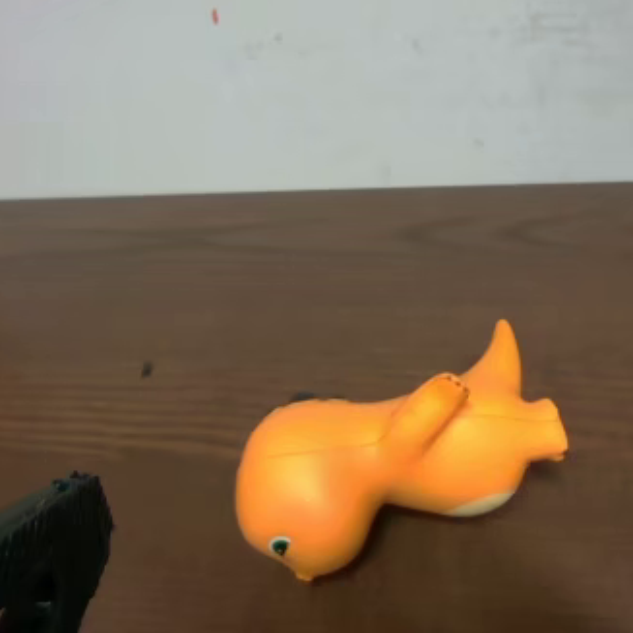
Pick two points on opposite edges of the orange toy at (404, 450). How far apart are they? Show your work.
Physical size: about 12.8 cm
Endpoints: (238, 516), (528, 402)
Size in pixels = sqrt((528 - 238)^2 + (516 - 402)^2) = 312 px
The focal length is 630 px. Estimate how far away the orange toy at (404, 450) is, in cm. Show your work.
Depth = focal length * physical size / size in pixels = 630 * 12.8 / 312 = 25.8 cm
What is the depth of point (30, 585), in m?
0.080
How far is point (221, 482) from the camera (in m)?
0.315
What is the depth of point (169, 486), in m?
0.314
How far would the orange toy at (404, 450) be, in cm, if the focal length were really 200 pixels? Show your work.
Depth = focal length * physical size / size in pixels = 200 * 12.8 / 312 = 8.2 cm
